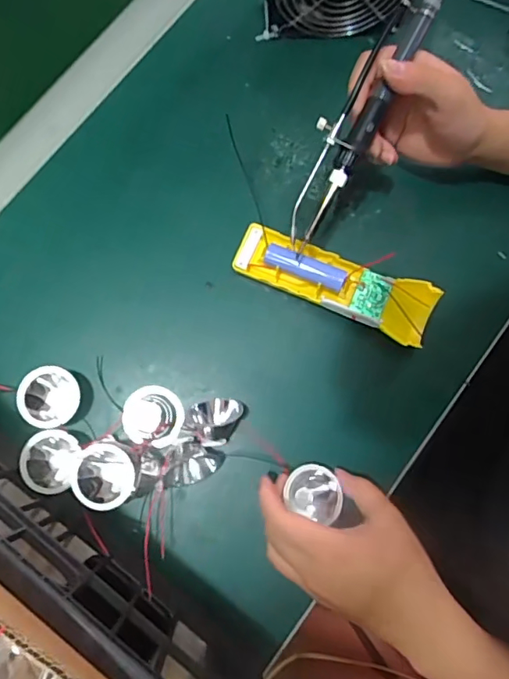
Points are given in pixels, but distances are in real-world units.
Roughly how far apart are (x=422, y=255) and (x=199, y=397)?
22.5cm

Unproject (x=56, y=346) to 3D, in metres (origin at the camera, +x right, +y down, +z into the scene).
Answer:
(-0.164, 0.006, 0.413)

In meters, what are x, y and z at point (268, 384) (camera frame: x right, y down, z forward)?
(0.012, 0.037, 0.411)

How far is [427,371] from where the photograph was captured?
1.324 feet

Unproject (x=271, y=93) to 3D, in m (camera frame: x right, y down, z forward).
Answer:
(0.015, -0.220, 0.444)

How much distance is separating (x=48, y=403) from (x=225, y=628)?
21.4 centimetres

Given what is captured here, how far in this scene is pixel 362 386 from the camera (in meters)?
0.41

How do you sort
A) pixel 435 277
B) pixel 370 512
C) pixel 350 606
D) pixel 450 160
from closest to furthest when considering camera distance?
pixel 350 606 → pixel 370 512 → pixel 450 160 → pixel 435 277

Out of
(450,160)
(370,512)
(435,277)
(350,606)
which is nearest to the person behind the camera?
(350,606)

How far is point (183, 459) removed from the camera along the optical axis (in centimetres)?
37.7

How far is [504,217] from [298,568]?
1.090 feet

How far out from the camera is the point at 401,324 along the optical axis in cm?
38.7

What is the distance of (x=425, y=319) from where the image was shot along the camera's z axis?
387 mm

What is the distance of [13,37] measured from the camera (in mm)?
1182

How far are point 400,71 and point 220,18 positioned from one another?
219 mm

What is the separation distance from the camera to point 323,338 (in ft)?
1.35

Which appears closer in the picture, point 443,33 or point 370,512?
point 370,512

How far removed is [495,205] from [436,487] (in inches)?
10.95

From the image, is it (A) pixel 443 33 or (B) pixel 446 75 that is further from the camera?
(A) pixel 443 33

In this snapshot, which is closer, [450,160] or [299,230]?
[450,160]

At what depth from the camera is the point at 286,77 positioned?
450mm

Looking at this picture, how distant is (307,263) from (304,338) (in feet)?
0.20

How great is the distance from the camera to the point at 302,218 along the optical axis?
0.44 meters
